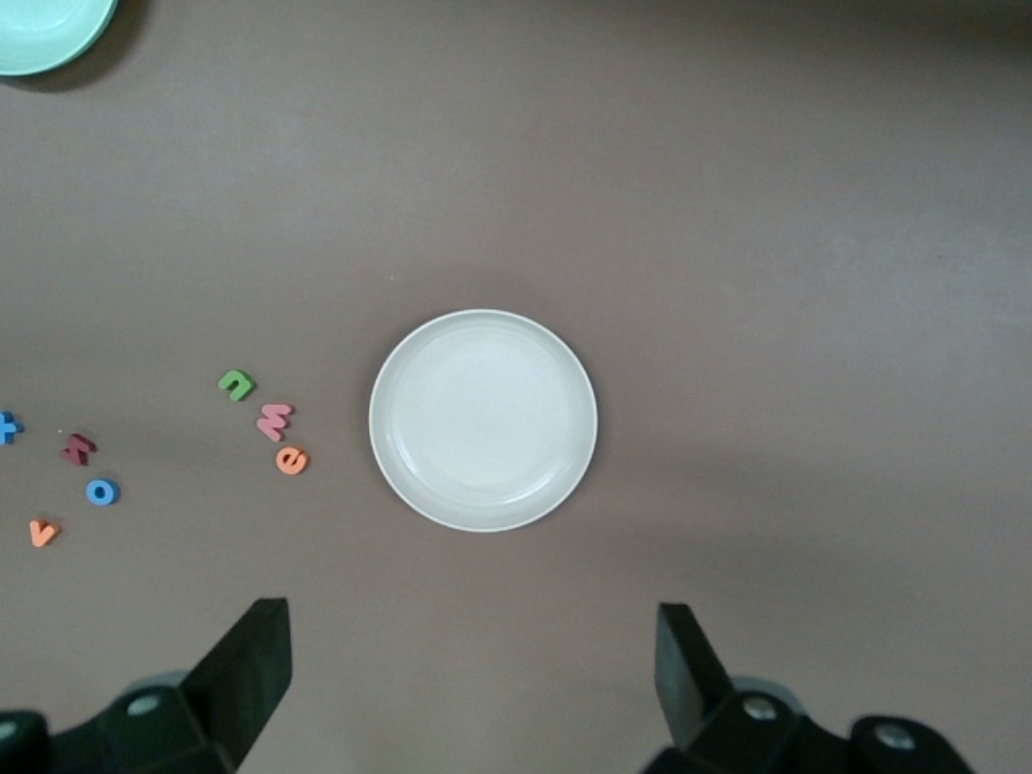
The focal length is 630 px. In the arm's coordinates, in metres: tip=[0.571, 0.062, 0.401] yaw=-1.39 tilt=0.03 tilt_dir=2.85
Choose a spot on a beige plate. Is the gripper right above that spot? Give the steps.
Beige plate: pixel (481, 420)
Spot straight below the gripper: (509, 393)
Offset right in the picture ≈ -0.026 m
Offset up in the picture ≈ -0.025 m
Picture right, in the arm's axes = (cos(yaw), sin(yaw)) = (cos(-1.39), sin(-1.39)) = (0.180, -0.984)
Picture up, in the arm's axes = (-sin(yaw), cos(yaw)) = (0.984, 0.180)
Move = offset right × picture right + offset up × picture up = -0.026 × (0.180, -0.984) + (-0.025) × (0.984, 0.180) = (-0.029, 0.021) m
Goal = tip + move = (0.571, 0.062) + (-0.029, 0.021) = (0.542, 0.083) m
Length of the move = √((-0.029)² + 0.021²) = 0.036 m
Lined up (within 0.02 m)? 0.036 ≥ 0.02, so no
